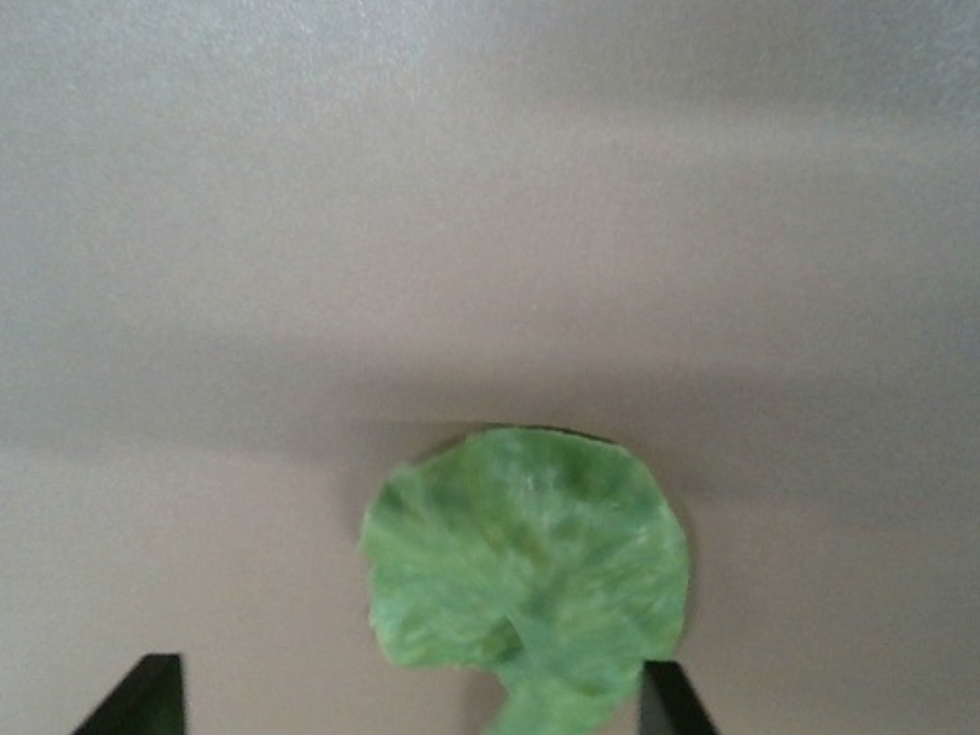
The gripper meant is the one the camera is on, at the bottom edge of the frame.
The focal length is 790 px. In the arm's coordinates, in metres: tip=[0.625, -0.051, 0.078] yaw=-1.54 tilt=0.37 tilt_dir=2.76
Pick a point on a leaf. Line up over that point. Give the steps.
Leaf: pixel (527, 552)
Spot straight below the gripper: (469, 503)
Error right in the picture ≈ 0.018 m
Error up in the picture ≈ -0.016 m
Picture right, in the arm's axes = (cos(yaw), sin(yaw)) = (cos(-1.54), sin(-1.54)) = (0.031, -1.000)
Picture up, in the arm's axes = (-sin(yaw), cos(yaw)) = (1.000, 0.031)
Move = error right × picture right + error up × picture up = 0.018 × (0.031, -1.000) + (-0.016) × (1.000, 0.031) = (-0.015, -0.018) m
Goal = tip + move = (0.625, -0.051) + (-0.015, -0.018) = (0.610, -0.069) m
Distance to move = √((-0.015)² + (-0.018)²) = 0.023 m
Already lined up (within 0.02 m)? 0.023 ≥ 0.02, so no
